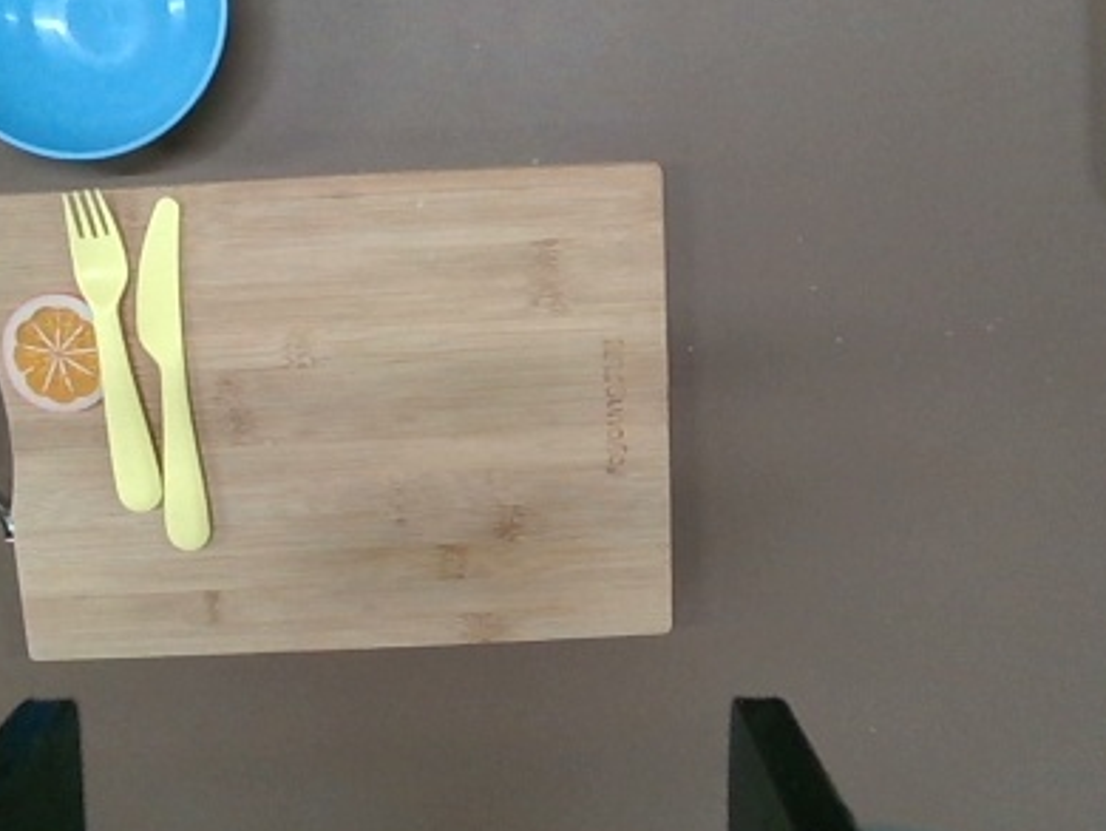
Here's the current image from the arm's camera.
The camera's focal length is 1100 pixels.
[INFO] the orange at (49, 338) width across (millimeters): 45
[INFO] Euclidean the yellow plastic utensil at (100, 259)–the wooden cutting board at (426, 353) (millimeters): 161
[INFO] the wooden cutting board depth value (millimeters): 533
